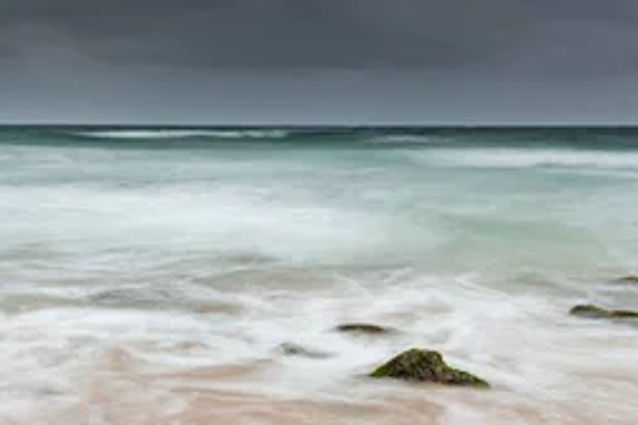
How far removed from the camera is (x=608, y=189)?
2423 centimetres

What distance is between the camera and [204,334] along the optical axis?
20.1 feet

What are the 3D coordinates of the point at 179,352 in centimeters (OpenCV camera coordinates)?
(-95, 95, 553)

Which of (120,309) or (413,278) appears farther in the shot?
(413,278)

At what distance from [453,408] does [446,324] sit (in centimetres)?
249

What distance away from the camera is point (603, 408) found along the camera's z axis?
15.8ft

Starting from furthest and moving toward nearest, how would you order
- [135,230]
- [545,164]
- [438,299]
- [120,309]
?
[545,164], [135,230], [438,299], [120,309]

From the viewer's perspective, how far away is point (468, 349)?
20.2ft

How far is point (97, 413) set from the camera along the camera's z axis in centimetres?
416

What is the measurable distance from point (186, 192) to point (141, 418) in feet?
56.6

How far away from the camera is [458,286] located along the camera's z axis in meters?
8.94

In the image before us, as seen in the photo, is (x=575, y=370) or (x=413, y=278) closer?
(x=575, y=370)

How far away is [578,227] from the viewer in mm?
15012

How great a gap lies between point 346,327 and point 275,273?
2956 mm

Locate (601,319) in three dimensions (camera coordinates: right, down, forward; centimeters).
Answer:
(228, 89, 719)

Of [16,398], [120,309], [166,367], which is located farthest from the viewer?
[120,309]

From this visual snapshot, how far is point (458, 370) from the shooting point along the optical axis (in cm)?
514

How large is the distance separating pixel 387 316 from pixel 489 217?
30.1 feet

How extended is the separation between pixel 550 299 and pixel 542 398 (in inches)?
137

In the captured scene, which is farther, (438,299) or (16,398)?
(438,299)

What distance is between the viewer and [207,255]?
10.6 meters

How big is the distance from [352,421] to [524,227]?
429 inches

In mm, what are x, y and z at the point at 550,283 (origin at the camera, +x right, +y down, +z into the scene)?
(2408, 770, 9234)
